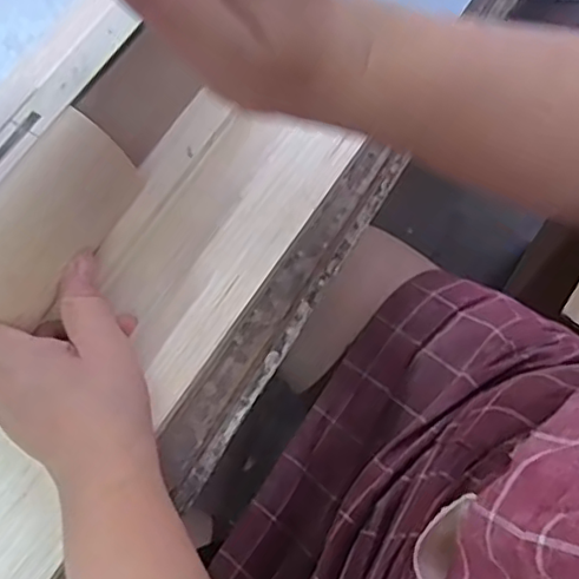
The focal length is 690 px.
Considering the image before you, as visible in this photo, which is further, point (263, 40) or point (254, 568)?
point (254, 568)

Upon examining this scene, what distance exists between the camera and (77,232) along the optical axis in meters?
0.317

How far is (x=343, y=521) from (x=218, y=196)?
0.682 feet

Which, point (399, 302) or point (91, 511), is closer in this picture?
point (91, 511)

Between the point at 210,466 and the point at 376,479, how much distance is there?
4.05 inches

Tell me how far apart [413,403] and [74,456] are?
249 mm

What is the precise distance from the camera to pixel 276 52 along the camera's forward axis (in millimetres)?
209

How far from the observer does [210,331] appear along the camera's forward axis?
0.359 metres

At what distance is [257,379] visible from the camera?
16.51 inches

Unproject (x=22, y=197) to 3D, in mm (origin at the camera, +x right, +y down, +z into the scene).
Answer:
(-117, -40, 299)

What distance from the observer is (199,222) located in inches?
14.88

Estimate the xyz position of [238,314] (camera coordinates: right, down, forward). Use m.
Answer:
(-0.027, 0.013, 0.363)

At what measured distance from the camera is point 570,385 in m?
0.381

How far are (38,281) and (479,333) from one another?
0.939 feet

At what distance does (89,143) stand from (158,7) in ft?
0.436

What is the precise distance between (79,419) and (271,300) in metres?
0.161

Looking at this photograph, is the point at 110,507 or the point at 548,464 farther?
the point at 110,507

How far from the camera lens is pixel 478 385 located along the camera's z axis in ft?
1.424

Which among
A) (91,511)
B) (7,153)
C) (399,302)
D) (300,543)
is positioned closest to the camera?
(91,511)

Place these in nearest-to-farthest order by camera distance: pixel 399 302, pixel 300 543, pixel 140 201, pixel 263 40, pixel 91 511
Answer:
pixel 263 40 < pixel 91 511 < pixel 140 201 < pixel 300 543 < pixel 399 302

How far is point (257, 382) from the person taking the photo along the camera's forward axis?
1.376ft

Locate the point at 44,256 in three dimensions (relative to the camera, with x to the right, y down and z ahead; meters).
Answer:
(-0.111, -0.015, 0.308)

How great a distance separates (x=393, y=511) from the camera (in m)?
0.405
